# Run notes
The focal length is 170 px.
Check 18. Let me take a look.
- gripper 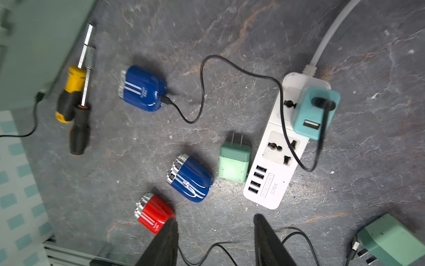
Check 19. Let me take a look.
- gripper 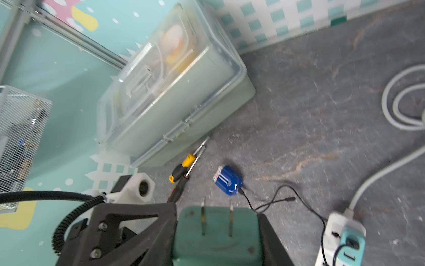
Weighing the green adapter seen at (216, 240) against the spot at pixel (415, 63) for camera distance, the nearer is the green adapter seen at (216, 240).
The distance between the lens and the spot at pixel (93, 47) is 24.7 inches.
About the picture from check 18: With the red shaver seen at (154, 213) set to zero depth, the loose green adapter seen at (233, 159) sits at -2.6 inches.
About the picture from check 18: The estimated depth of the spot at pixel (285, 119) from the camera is 7.7 inches.
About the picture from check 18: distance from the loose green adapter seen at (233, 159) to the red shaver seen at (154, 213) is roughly 7.0 inches
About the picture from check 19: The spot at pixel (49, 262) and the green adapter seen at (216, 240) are 29.7 inches apart.
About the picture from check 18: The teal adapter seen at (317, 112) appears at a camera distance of 5.7 inches.
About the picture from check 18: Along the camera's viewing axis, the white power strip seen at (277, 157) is 8.2 inches out.
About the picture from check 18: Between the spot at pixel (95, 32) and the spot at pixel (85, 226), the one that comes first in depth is the spot at pixel (95, 32).
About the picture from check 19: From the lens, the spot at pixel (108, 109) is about 18.2 inches away.
